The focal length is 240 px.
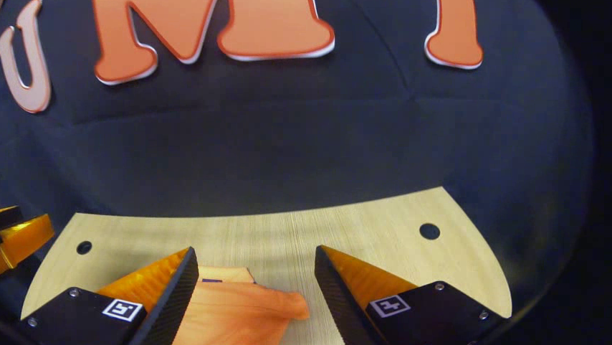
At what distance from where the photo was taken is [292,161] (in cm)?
37.9

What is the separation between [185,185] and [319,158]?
0.249m

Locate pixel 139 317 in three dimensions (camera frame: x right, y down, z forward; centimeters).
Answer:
(-5.7, 6.6, 5.4)

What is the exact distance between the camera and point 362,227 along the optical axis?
489 millimetres

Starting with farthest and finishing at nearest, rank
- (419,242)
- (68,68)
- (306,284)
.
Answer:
(419,242)
(306,284)
(68,68)

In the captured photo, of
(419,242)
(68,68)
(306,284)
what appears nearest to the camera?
(68,68)

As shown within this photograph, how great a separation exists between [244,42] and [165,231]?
0.487 metres

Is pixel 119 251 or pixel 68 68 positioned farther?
pixel 119 251

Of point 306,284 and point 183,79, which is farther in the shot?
point 306,284

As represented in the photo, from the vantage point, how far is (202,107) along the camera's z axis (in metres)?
0.282

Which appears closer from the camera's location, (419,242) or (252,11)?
(252,11)

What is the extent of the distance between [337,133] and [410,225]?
12.28 inches

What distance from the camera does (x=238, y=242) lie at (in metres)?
0.457

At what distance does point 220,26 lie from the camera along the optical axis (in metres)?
0.208

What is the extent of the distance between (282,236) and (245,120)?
0.293 m

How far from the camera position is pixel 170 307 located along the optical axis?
0.077 metres

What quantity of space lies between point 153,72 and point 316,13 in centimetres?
23.0

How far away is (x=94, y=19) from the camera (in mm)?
138

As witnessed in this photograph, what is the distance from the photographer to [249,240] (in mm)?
461

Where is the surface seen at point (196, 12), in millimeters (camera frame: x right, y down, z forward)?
(-115, -215, 186)

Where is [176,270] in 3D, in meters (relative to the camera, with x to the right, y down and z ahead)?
(-0.066, 0.063, 0.101)

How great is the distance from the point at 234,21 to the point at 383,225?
0.505 metres

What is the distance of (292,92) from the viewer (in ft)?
0.960
